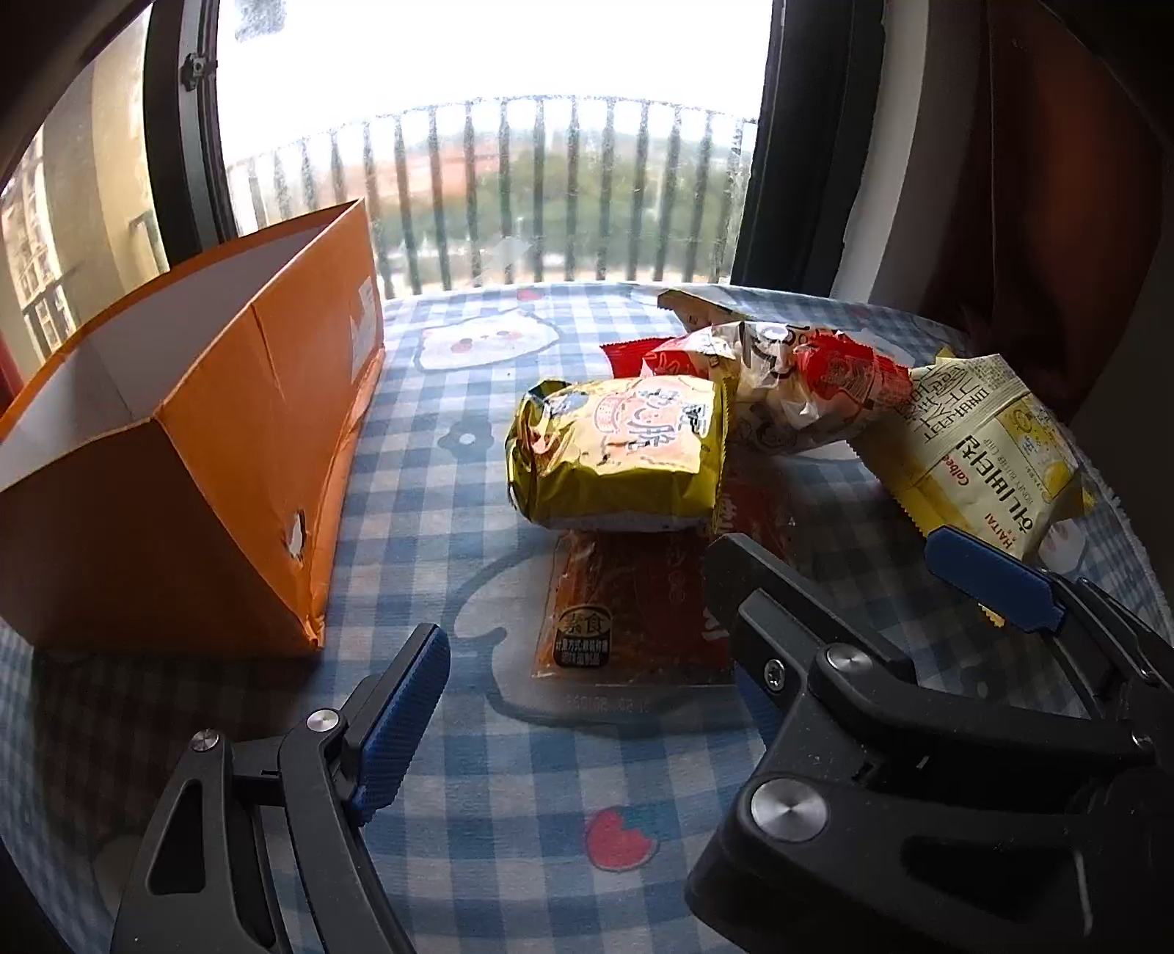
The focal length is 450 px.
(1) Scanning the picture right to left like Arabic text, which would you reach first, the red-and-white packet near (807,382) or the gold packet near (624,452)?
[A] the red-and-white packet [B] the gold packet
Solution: A
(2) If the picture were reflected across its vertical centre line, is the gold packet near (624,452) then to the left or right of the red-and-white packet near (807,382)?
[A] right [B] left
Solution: A
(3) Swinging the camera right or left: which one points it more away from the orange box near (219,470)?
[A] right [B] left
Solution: A
